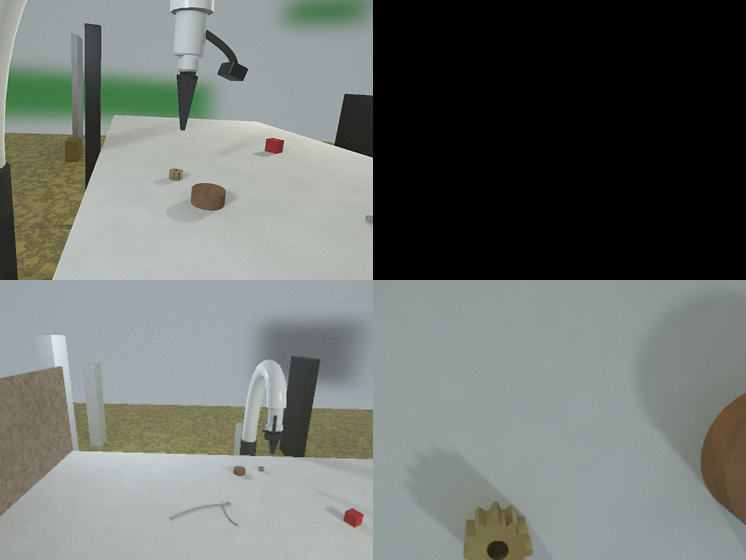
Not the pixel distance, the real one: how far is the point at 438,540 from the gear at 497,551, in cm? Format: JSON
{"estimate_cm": 2.5}

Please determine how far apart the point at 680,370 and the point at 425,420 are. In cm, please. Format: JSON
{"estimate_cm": 9.3}

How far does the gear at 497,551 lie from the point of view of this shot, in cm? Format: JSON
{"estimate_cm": 19.2}

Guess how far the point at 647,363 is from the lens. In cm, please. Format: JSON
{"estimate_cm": 19.5}

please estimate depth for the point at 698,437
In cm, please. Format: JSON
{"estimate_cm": 20.3}

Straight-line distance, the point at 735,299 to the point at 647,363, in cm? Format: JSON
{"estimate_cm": 3.5}

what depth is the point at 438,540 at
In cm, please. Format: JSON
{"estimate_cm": 19.8}

